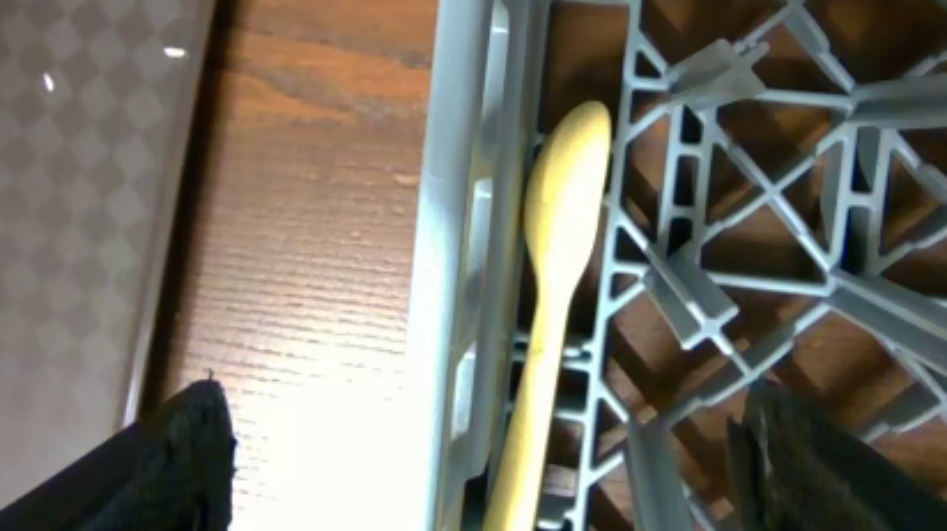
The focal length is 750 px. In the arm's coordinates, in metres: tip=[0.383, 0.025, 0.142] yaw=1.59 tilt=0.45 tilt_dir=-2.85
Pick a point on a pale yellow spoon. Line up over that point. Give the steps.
Pale yellow spoon: at (568, 173)
Going straight down, the gripper lands at: (530, 292)
Error right in the image ≈ 0.012 m
Error up in the image ≈ 0.035 m
Image right, in the arm's axes = (cos(yaw), sin(yaw)) = (cos(1.59), sin(1.59)) = (-0.019, 1.000)
Image up, in the arm's axes = (-sin(yaw), cos(yaw)) = (-1.000, -0.019)
Move = error right · image right + error up · image up = 0.012 · (-0.019, 1.000) + 0.035 · (-1.000, -0.019) = (-0.035, 0.011) m
Goal = tip + move = (0.383, 0.025) + (-0.035, 0.011) = (0.348, 0.036) m
Distance to move = √((-0.035)² + 0.011²) = 0.037 m
Lined up before the move (within 0.02 m)? 0.037 ≥ 0.02, so no
